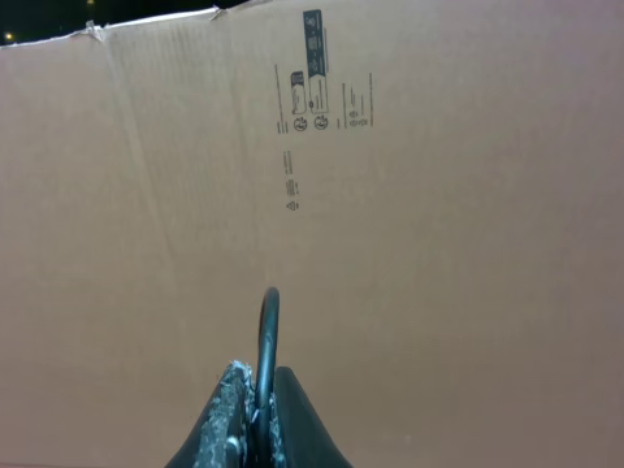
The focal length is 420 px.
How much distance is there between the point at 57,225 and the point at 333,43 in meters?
0.447

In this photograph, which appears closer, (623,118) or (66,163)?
(623,118)

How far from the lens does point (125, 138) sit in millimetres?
513

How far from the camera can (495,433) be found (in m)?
0.675

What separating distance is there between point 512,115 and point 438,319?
0.904 feet

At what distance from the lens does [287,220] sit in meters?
0.548

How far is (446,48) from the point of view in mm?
454

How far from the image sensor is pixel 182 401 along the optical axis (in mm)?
696

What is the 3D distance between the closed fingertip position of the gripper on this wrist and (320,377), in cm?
59.0

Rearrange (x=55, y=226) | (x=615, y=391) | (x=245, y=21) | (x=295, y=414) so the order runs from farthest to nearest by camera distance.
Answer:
1. (x=615, y=391)
2. (x=55, y=226)
3. (x=245, y=21)
4. (x=295, y=414)

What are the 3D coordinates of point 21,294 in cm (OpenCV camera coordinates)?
(-46.3, 9.7, 62.6)

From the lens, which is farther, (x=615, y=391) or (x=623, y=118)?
(x=615, y=391)

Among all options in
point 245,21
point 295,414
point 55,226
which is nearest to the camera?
point 295,414

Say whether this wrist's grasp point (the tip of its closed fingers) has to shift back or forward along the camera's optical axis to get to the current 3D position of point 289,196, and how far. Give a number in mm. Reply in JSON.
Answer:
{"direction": "forward", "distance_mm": 440}

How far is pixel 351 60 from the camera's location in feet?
1.522

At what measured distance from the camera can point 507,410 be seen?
655mm

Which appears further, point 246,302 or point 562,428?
point 562,428

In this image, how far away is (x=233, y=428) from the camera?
2.54 inches

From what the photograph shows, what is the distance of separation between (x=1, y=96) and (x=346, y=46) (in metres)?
0.436

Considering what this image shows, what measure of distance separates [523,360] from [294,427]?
2.104ft

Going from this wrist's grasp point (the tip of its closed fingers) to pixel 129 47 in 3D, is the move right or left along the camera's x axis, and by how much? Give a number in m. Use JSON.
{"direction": "left", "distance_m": 0.202}

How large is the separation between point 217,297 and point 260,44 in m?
0.343

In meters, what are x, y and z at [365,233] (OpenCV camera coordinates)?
(0.067, -0.001, 0.549)

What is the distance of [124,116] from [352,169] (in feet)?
0.951

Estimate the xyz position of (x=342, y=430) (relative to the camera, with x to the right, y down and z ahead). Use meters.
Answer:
(0.049, 0.322, 0.698)

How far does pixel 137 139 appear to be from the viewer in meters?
0.513

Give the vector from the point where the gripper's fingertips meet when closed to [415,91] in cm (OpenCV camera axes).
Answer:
(12.2, -19.0, 37.9)
